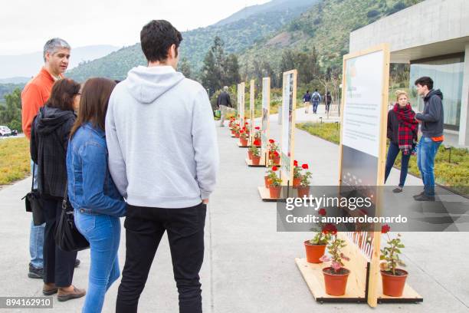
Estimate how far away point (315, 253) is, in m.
4.410
